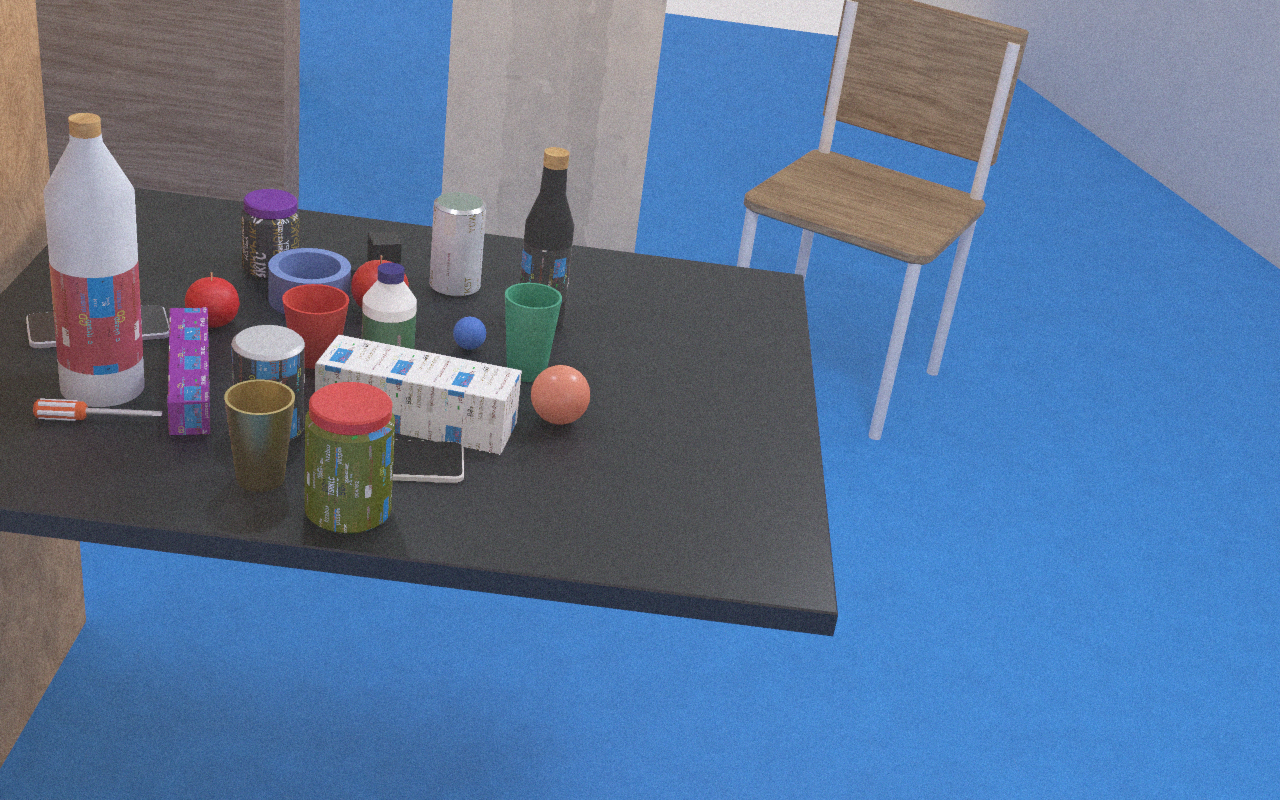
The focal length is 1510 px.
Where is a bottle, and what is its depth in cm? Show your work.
Pixel: (94, 271)
Endpoints: (82, 113), (106, 406)
Span in pixels = √((106 - 82)² + (406 - 113)²) = 294 px
Physical span ≈ 31.8 cm
Distance = focal length × physical span / span in pixels = 1510 × 31.8 / 294 = 163.3 cm
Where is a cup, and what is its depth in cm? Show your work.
Pixel: (259, 432)
Endpoints: (259, 380), (259, 491)
Span in pixels = 491 - 380 = 111 px
Physical span ≈ 11.2 cm
Distance = focal length × physical span / span in pixels = 1510 × 11.2 / 111 = 152.4 cm
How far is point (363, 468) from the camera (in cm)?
145.0
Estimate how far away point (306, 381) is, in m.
1.730
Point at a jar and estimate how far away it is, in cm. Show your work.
Pixel: (349, 457)
Endpoints: (348, 533), (350, 382)
Span in pixels = √((350 - 348)² + (533 - 382)²) = 151 px
Physical span ≈ 14.7 cm
Distance = focal length × physical span / span in pixels = 1510 × 14.7 / 151 = 147.0 cm
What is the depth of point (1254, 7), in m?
4.576
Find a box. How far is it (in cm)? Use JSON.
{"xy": [188, 372], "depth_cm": 163.6}
